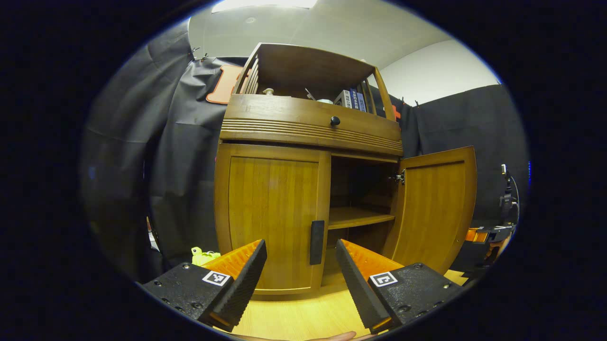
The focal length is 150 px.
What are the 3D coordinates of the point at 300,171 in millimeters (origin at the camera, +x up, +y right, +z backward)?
(4, -2, -340)

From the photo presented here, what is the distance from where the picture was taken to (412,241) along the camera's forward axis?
1.060 feet

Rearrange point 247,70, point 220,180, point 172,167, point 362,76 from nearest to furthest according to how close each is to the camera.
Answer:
point 220,180 → point 247,70 → point 172,167 → point 362,76

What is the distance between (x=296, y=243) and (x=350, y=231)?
485mm

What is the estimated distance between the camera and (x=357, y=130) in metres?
0.382

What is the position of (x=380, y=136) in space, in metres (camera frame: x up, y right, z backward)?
(0.127, 0.235, -0.401)

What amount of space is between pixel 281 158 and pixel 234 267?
0.274 meters

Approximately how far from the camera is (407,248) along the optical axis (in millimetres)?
336

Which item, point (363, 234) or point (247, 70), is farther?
point (363, 234)

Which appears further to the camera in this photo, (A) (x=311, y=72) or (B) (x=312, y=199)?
(A) (x=311, y=72)

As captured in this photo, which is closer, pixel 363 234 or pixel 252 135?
pixel 252 135

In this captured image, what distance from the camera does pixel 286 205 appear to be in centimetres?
32.7

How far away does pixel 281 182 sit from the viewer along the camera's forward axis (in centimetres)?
32.8

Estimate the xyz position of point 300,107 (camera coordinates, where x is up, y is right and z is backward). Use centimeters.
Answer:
(19.0, -0.4, -35.0)

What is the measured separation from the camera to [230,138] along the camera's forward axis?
0.990 ft

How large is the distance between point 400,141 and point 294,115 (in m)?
0.361

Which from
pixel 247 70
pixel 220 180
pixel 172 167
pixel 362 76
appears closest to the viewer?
pixel 220 180

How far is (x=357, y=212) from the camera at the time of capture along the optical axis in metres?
0.511

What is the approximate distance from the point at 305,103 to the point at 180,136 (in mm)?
554

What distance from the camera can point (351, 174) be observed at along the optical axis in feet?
2.344

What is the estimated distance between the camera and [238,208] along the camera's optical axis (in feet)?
0.986

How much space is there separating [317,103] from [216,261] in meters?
0.419

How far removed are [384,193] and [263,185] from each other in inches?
16.50
